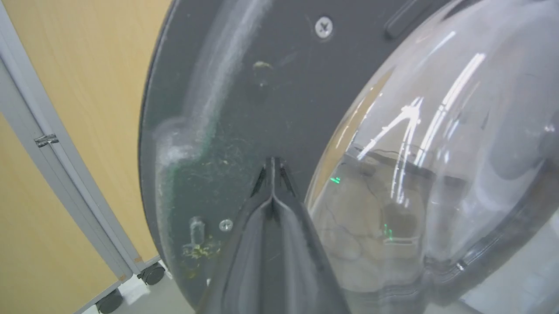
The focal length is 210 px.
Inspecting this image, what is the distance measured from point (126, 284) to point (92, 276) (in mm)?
170

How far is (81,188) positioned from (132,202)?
124 mm

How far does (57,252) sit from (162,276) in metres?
0.329

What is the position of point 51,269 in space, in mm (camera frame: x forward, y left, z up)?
(515, 587, -305)

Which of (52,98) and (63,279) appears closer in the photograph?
(52,98)

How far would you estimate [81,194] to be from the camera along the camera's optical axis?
516 millimetres

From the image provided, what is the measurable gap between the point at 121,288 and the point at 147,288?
0.311ft

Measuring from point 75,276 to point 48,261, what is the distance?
85mm

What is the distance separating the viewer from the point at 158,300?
66.1 cm

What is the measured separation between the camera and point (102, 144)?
1.669ft

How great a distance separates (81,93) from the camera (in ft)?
1.487

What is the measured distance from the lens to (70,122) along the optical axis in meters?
0.461

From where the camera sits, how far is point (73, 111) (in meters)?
0.456

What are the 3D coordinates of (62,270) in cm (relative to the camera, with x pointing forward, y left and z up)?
(53.2, 57.2, -31.5)

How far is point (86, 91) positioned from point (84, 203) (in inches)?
11.16

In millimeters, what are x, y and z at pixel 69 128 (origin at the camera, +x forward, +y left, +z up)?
(463, 472, 54)

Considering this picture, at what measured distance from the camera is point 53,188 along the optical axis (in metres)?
0.477

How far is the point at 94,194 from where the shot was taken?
0.530 m

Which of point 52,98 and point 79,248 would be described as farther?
point 79,248

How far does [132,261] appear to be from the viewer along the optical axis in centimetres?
65.8
